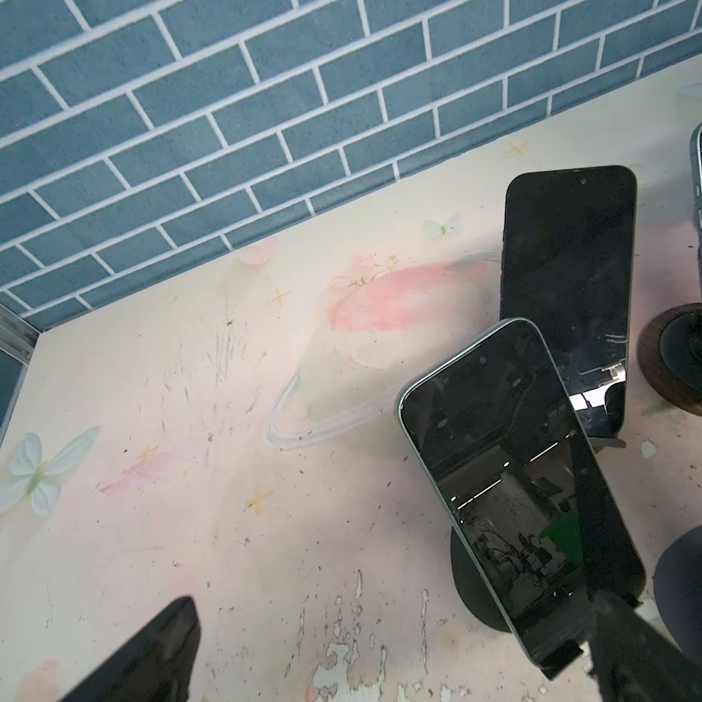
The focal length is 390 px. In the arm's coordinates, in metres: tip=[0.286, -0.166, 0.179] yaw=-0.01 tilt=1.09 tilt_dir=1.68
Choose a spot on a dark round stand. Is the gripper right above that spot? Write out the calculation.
Dark round stand: pixel (472, 591)
Spot straight below the gripper: (447, 653)
Error right in the image ≈ 0.019 m
Error up in the image ≈ 0.030 m
Image right, in the arm's axes = (cos(yaw), sin(yaw)) = (cos(-0.01), sin(-0.01)) = (1.000, -0.010)
Image up, in the arm's axes = (-sin(yaw), cos(yaw)) = (0.010, 1.000)
Move = error right × image right + error up × image up = 0.019 × (1.000, -0.010) + 0.030 × (0.010, 1.000) = (0.019, 0.030) m
Goal = tip + move = (0.286, -0.166) + (0.019, 0.030) = (0.305, -0.136) m
Length of the move = √(0.019² + 0.030²) = 0.036 m
Lined up (within 0.02 m)? 0.036 ≥ 0.02, so no
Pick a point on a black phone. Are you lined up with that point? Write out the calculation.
Black phone: pixel (570, 210)
Spot straight below the gripper: (447, 653)
Error right in the image ≈ 0.101 m
Error up in the image ≈ 0.197 m
Image right, in the arm's axes = (cos(yaw), sin(yaw)) = (cos(-0.01), sin(-0.01)) = (1.000, -0.010)
Image up, in the arm's axes = (-sin(yaw), cos(yaw)) = (0.010, 1.000)
Move = error right × image right + error up × image up = 0.101 × (1.000, -0.010) + 0.197 × (0.010, 1.000) = (0.103, 0.196) m
Goal = tip + move = (0.286, -0.166) + (0.103, 0.196) = (0.389, 0.030) m
Length of the move = √(0.103² + 0.196²) = 0.221 m
Lined up (within 0.02 m)? 0.221 ≥ 0.02, so no
